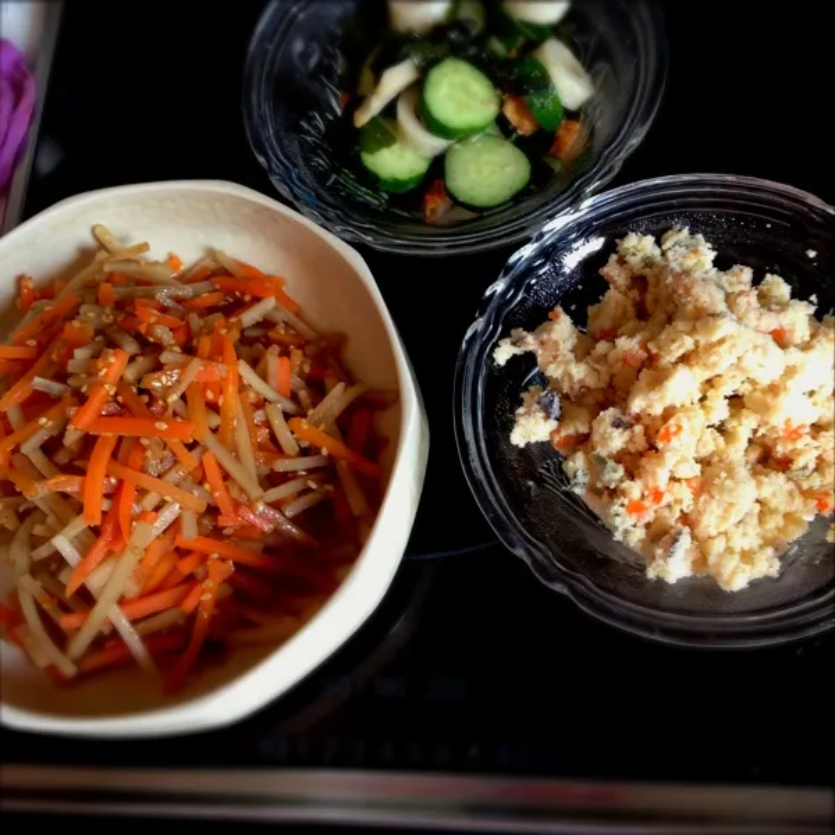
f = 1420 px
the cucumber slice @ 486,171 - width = 2.8 cm
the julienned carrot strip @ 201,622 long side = 4.3 cm
